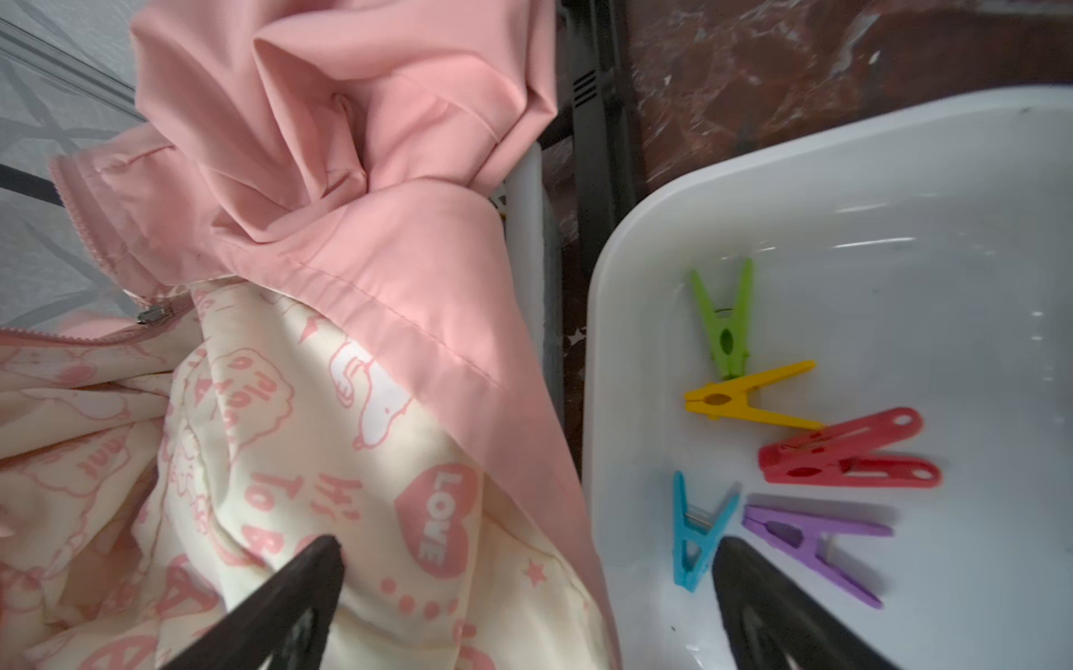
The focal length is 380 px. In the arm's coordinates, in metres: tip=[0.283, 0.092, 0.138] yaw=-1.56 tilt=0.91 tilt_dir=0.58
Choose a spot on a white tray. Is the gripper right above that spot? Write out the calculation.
White tray: at (900, 219)
Going straight down, the gripper lands at: (661, 500)
Error right in the picture ≈ 0.106 m
Error up in the picture ≈ 0.107 m
Picture right, in the arm's axes = (cos(yaw), sin(yaw)) = (cos(-1.56), sin(-1.56)) = (0.011, -1.000)
Picture up, in the arm's axes = (-sin(yaw), cos(yaw)) = (1.000, 0.011)
Move = error right · picture right + error up · picture up = 0.106 · (0.011, -1.000) + 0.107 · (1.000, 0.011) = (0.108, -0.105) m
New position = tip + move = (0.283, 0.092) + (0.108, -0.105) = (0.391, -0.013) m
Distance to move = √(0.108² + (-0.105)²) = 0.151 m
Lined up (within 0.02 m)? 0.151 ≥ 0.02, so no
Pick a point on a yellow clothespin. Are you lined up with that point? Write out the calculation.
Yellow clothespin: at (721, 401)
Going straight down, the gripper lands at: (661, 500)
Error right in the picture ≈ 0.032 m
Error up in the picture ≈ 0.045 m
Picture right, in the arm's axes = (cos(yaw), sin(yaw)) = (cos(-1.56), sin(-1.56)) = (0.011, -1.000)
Picture up, in the arm's axes = (-sin(yaw), cos(yaw)) = (1.000, 0.011)
Move = error right · picture right + error up · picture up = 0.032 · (0.011, -1.000) + 0.045 · (1.000, 0.011) = (0.045, -0.032) m
New position = tip + move = (0.283, 0.092) + (0.045, -0.032) = (0.328, 0.060) m
Distance to move = √(0.045² + (-0.032)²) = 0.055 m
Lined up (within 0.02 m)? 0.055 ≥ 0.02, so no
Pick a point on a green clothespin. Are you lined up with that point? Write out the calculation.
Green clothespin: at (728, 331)
Going straight down, the gripper lands at: (661, 500)
Error right in the picture ≈ 0.040 m
Error up in the picture ≈ 0.076 m
Picture right, in the arm's axes = (cos(yaw), sin(yaw)) = (cos(-1.56), sin(-1.56)) = (0.011, -1.000)
Picture up, in the arm's axes = (-sin(yaw), cos(yaw)) = (1.000, 0.011)
Move = error right · picture right + error up · picture up = 0.040 · (0.011, -1.000) + 0.076 · (1.000, 0.011) = (0.076, -0.039) m
New position = tip + move = (0.283, 0.092) + (0.076, -0.039) = (0.359, 0.053) m
Distance to move = √(0.076² + (-0.039)²) = 0.085 m
Lined up (within 0.02 m)? 0.085 ≥ 0.02, so no
